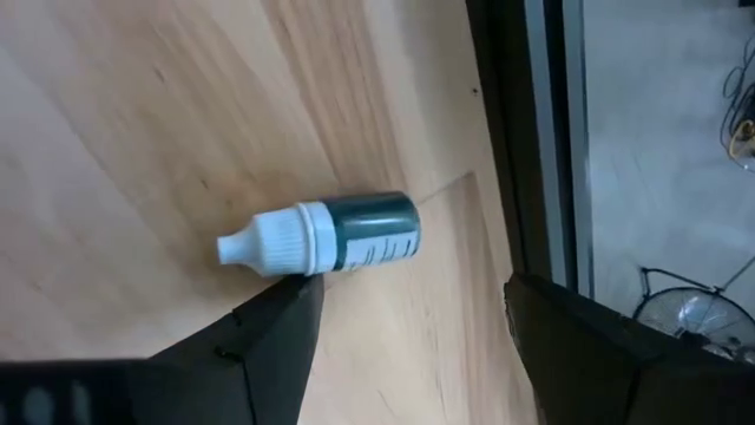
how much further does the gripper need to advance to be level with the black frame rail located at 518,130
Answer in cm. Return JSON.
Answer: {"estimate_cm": 4.6}
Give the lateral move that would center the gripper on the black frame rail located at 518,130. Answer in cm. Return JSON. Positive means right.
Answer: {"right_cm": 4.0}
